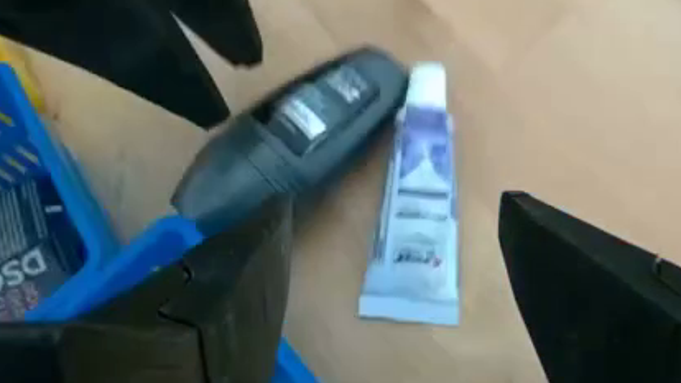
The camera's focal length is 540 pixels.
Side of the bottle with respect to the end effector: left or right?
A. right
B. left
B
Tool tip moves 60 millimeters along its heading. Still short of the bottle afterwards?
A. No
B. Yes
B
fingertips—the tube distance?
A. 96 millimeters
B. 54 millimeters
A
